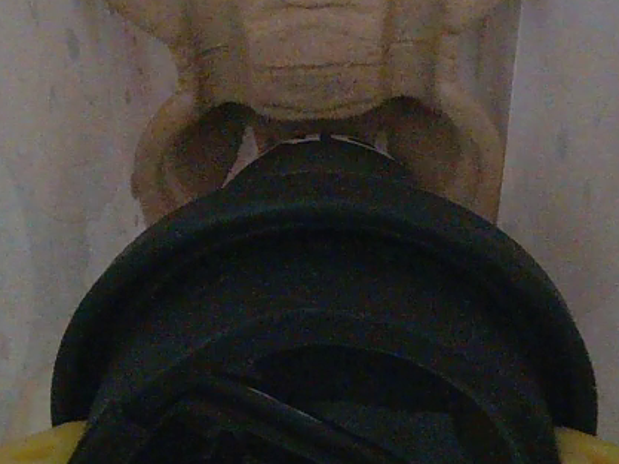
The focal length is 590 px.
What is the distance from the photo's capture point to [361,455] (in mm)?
74

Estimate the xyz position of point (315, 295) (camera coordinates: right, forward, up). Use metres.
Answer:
(0.001, 0.071, -0.008)

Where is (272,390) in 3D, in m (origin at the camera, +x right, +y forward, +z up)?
(-0.005, 0.073, -0.020)

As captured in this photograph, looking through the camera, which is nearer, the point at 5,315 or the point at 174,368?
the point at 174,368

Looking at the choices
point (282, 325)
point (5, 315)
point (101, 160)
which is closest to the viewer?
point (282, 325)

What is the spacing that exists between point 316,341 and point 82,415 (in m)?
0.049

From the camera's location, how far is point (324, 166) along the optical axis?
0.124m

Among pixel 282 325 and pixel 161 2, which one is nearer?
pixel 282 325

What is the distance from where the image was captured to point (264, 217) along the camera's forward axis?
0.263 ft

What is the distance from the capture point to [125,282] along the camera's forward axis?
0.085m

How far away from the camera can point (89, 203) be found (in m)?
0.135

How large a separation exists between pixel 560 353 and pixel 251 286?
0.159 ft

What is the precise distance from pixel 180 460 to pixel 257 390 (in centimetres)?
1.5

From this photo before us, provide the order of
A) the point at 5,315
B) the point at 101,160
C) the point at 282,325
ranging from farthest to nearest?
the point at 101,160
the point at 5,315
the point at 282,325

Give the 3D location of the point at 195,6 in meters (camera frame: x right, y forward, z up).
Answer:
(-0.028, 0.143, 0.055)

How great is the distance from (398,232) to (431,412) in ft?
0.080

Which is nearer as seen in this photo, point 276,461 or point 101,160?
point 276,461

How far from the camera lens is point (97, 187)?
0.453ft

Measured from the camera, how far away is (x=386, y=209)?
80 mm

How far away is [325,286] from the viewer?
0.240ft

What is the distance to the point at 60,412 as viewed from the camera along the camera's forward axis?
0.093 m

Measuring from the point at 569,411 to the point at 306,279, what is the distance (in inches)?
1.99

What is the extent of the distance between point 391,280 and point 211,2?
9.8cm
